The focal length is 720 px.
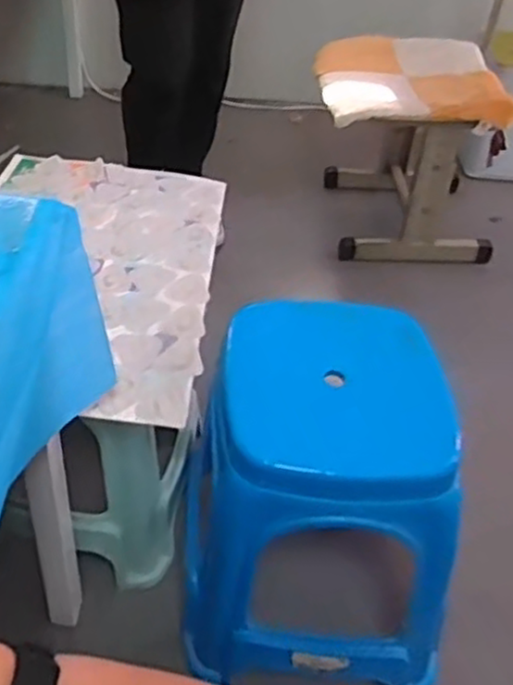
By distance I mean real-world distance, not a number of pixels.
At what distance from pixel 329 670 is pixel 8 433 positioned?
652mm

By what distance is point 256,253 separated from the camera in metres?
1.692

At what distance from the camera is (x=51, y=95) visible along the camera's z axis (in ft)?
7.181

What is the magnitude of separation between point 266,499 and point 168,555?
37.5cm

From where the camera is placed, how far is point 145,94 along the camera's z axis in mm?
1465

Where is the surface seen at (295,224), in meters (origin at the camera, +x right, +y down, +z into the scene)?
(0.096, -0.296, 1.781)

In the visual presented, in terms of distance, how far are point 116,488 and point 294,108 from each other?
4.864ft

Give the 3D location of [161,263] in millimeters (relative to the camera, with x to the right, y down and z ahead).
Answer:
(-138, -116, 1035)

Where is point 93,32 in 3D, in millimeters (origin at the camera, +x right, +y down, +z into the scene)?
(-500, -954, 2041)

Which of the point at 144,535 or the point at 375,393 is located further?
the point at 144,535

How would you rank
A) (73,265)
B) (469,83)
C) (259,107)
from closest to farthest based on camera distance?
(73,265)
(469,83)
(259,107)

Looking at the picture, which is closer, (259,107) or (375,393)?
(375,393)

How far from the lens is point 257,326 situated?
0.965m

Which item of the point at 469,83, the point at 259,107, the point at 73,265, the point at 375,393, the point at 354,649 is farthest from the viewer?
the point at 259,107

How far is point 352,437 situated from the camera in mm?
924

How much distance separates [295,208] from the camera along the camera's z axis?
1.840 m

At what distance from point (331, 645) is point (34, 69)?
1.868 metres

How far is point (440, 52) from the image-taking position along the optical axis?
158.6cm

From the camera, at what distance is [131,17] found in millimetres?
1313

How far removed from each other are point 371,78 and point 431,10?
705 mm

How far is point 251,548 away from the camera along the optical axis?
93.6 centimetres

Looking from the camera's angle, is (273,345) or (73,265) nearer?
(73,265)

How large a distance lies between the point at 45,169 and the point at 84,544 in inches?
23.28
